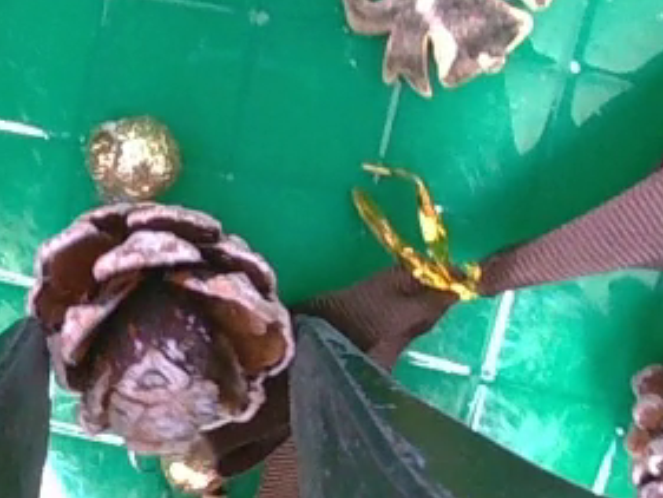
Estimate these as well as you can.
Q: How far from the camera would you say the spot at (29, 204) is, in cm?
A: The depth is 15.6 cm.
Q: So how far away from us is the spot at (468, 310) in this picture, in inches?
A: The depth is 6.6 in.
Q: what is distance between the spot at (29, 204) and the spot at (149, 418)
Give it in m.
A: My estimate is 0.051 m.
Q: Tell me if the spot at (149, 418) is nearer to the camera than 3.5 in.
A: no
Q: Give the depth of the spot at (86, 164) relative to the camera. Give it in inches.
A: Roughly 6.1 in from the viewpoint.
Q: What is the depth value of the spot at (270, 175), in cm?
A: I'd say 15.8 cm.
